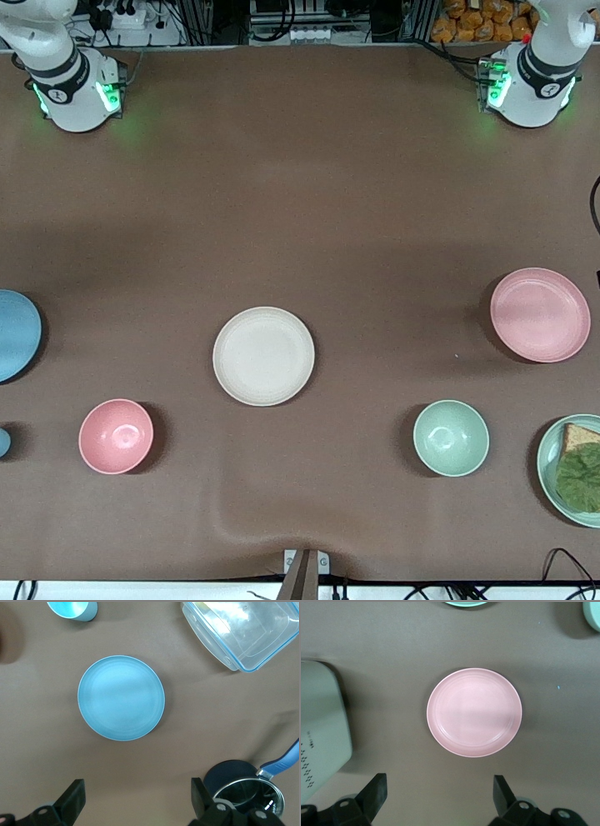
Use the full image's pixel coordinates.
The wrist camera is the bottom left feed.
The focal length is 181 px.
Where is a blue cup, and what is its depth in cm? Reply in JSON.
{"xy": [72, 609], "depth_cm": 37.4}
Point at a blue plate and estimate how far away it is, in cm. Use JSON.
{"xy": [120, 697], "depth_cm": 43.3}
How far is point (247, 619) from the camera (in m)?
0.34
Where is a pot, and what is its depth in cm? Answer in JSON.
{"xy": [245, 791], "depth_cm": 44.5}
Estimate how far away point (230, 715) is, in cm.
44.0
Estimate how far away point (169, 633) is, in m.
0.39
